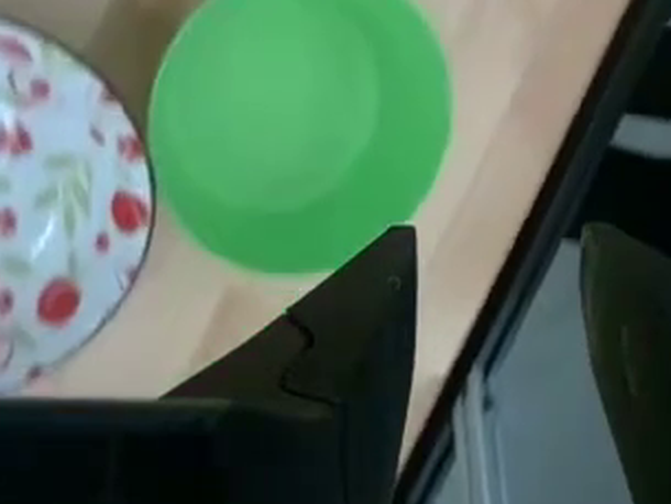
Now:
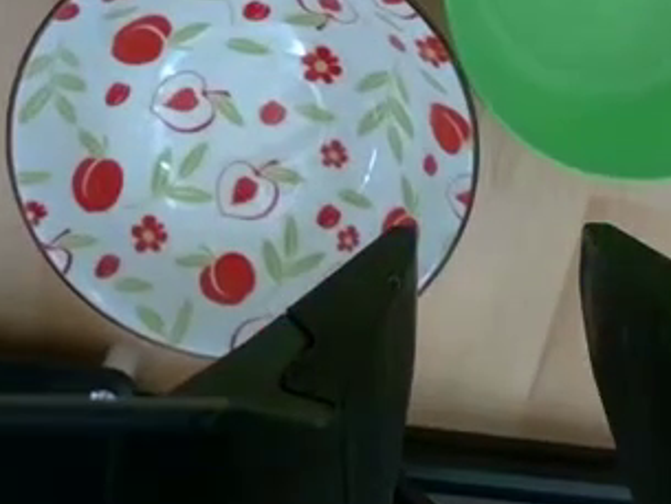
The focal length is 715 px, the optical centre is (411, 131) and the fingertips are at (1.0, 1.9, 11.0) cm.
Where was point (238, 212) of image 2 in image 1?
out of view
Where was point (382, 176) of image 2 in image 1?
[52, 247]
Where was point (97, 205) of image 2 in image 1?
out of view
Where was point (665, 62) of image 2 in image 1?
[304, 191]
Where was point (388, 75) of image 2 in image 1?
[77, 160]
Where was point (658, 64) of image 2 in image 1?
[299, 192]
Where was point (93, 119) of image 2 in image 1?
out of view
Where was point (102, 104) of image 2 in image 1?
out of view
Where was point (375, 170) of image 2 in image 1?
[47, 241]
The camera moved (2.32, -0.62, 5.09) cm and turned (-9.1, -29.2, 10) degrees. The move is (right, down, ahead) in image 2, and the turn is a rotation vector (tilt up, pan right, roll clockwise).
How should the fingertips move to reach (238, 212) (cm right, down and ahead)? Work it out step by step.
Same point in image 1: out of view, so can't triangulate
Estimated depth ≈ 21.3 cm
Right of the camera = (x − centre x) × depth / focal length = (238 − 411) × 21.3 / 715 = -5.2 cm
Down from the camera = (y − centre y) × depth / focal length = (212 − 131) × 21.3 / 715 = 2.4 cm
From the fingertips = (right, down, depth) − fingertips = (-5.2, 2.4, 21.3) − (1.0, 1.9, 11.0) = (-6.2, 0.5, 10.3) cm
Between the fingers? no
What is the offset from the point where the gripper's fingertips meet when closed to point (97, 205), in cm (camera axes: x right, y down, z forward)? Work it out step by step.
Same point in image 1: out of view, so can't triangulate
Estimated depth ≈ 19.1 cm
Right of the camera = (x − centre x) × depth / focal length = (97 − 411) × 19.1 / 715 = -8.4 cm
Down from the camera = (y − centre y) × depth / focal length = (205 − 131) × 19.1 / 715 = 2.0 cm
From the fingertips = (right, down, depth) − fingertips = (-8.4, 2.0, 19.1) − (1.0, 1.9, 11.0) = (-9.4, 0.1, 8.1) cm
Between the fingers? no
